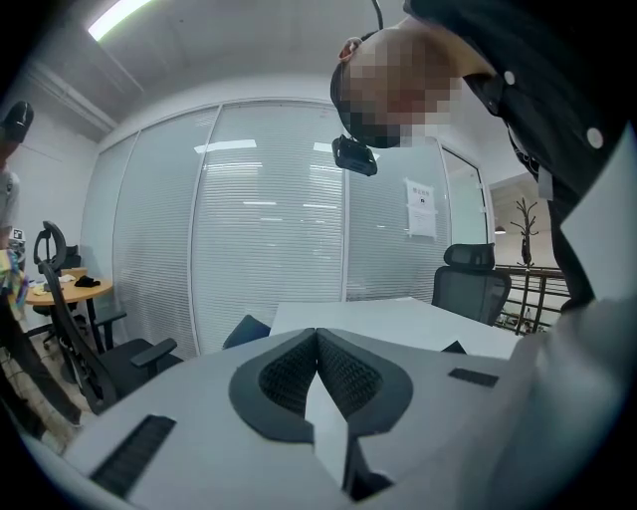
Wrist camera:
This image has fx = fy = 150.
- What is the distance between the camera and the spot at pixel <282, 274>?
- 95.6 centimetres
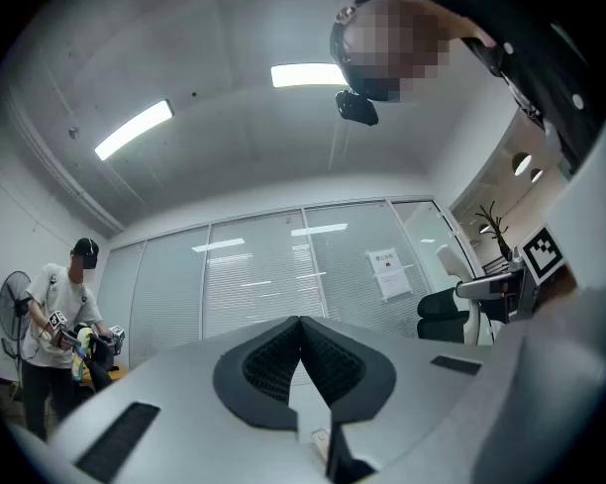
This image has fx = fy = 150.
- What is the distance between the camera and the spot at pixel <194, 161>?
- 183.6 centimetres
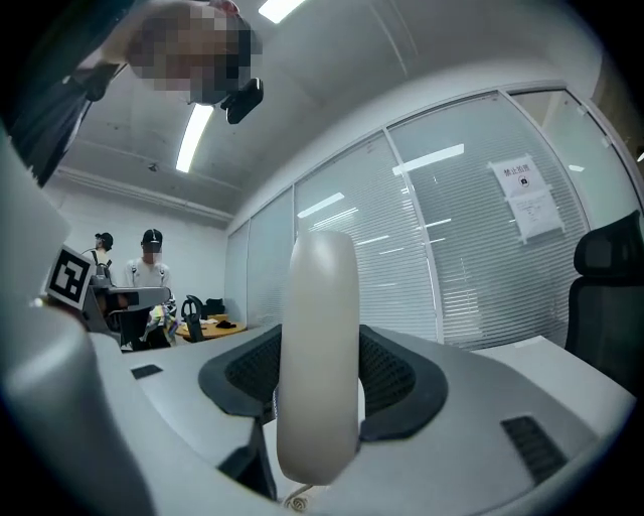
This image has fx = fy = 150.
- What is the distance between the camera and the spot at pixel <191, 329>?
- 69.1 centimetres
